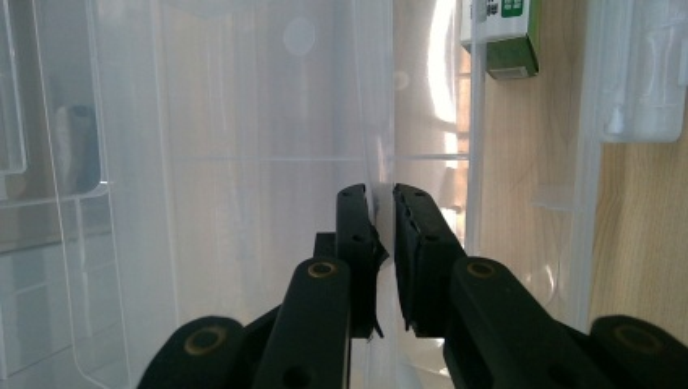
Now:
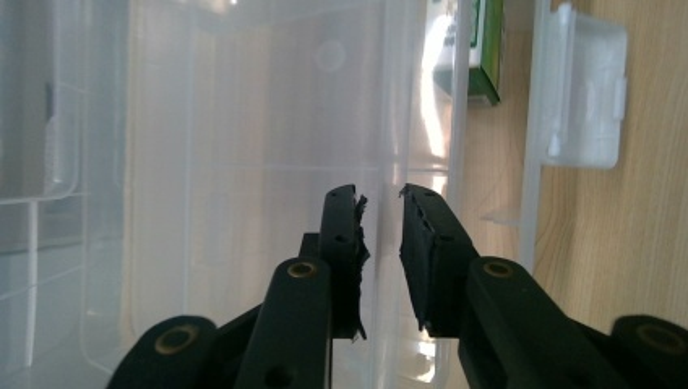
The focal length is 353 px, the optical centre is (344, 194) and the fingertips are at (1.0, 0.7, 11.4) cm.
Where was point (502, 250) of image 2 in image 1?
[542, 236]
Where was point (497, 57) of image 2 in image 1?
[538, 23]
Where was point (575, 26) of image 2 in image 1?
out of view
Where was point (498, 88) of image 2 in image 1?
[539, 57]
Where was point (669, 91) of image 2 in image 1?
out of view
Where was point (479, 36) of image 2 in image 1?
[526, 2]
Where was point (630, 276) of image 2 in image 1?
[685, 254]
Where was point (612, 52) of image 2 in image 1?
[677, 7]
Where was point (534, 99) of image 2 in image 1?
[591, 71]
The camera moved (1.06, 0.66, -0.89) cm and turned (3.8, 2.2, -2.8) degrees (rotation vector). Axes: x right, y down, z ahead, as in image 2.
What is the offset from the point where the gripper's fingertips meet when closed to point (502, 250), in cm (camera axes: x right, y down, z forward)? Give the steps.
Match in image 1: (542, 236)
Lens distortion: small
Without the rotation = (542, 236) rotated by (-3.8, -2.2, 2.8) degrees = (524, 268)
Shift in x = 524 - 502 = 22 px
Pixels from centre = 524 - 344 = 180 px
Depth = (focal length × move right - pixels from centre × move ahead) / shift = (353 × 1.06 - 180 × (-0.89)) / 22 = (374.18 - (-160.2)) / 22 = 534.38 / 22 = 24.3 cm
Right of the camera = (x - centre x) × depth / focal length = (502 - 344) × 24.3 / 353 = 10.9 cm
Down from the camera = (y - centre y) × depth / focal length = (250 - 194) × 24.3 / 353 = 3.9 cm
Offset = (right, down, depth) - fingertips = (10.9, 3.9, 24.3) - (1.0, 0.7, 11.4) = (9.9, 3.2, 12.9) cm
Between the fingers? no
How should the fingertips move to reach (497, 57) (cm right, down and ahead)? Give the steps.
Match in image 1: (538, 23)
Lens distortion: small
Without the rotation = (538, 23) rotated by (-3.8, -2.2, 2.8) degrees = (523, 63)
Shift in x = 523 - 497 = 26 px
Pixels from centre = 523 - 344 = 179 px
Depth = (focal length × move right - pixels from centre × move ahead) / shift = (353 × 1.06 - 179 × (-0.89)) / 26 = (374.18 - (-159.31)) / 26 = 533.49 / 26 = 20.5 cm
Right of the camera = (x - centre x) × depth / focal length = (497 - 344) × 20.5 / 353 = 8.9 cm
Down from the camera = (y - centre y) × depth / focal length = (57 - 194) × 20.5 / 353 = -8.0 cm
Offset = (right, down, depth) - fingertips = (8.9, -8.0, 20.5) - (1.0, 0.7, 11.4) = (7.9, -8.7, 9.1) cm
Between the fingers? no
